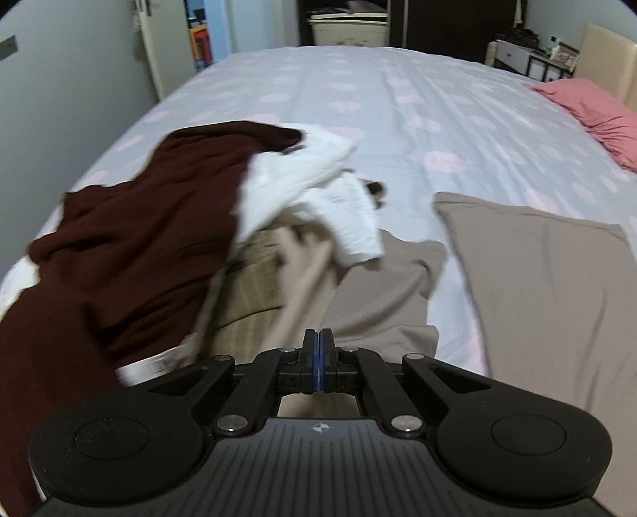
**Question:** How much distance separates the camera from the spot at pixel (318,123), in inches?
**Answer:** approx. 19.9 in

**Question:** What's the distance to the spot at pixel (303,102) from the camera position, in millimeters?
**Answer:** approx. 584 mm

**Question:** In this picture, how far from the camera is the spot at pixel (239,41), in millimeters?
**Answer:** approx. 2397 mm

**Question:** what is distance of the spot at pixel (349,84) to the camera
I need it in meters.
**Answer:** approx. 0.657 m

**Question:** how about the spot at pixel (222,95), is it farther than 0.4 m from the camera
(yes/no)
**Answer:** yes

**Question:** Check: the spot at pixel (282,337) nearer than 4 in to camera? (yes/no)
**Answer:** no

